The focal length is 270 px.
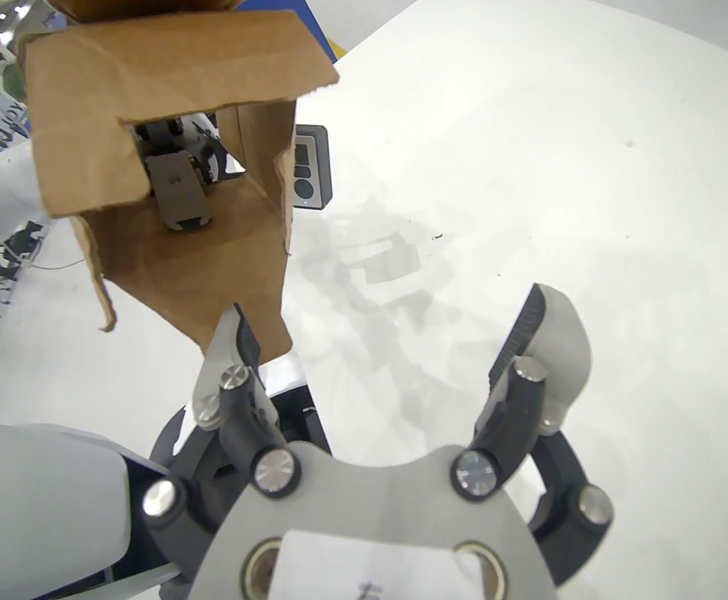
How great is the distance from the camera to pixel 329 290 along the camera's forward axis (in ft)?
1.095

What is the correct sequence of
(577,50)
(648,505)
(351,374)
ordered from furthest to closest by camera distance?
(577,50)
(351,374)
(648,505)

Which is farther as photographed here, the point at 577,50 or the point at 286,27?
the point at 577,50

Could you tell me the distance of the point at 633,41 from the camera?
29.5cm

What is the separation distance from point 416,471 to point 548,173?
1.056 ft

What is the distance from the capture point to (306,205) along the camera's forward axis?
25.4 centimetres

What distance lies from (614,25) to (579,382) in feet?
1.655

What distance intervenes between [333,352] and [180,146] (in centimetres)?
22.6

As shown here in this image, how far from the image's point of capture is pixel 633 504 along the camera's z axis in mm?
169

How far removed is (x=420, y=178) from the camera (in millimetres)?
341

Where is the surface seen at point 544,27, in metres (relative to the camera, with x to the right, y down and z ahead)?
(0.241, -0.361, 0.356)

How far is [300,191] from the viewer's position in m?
0.246

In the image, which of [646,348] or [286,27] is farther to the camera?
[646,348]

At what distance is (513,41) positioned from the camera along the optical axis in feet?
1.209

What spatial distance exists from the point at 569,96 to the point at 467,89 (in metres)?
0.126

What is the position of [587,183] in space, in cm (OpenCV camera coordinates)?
(21.0, -10.0, 26.0)

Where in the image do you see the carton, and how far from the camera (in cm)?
(172, 101), 6.9 cm

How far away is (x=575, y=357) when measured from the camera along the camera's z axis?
7.2 centimetres
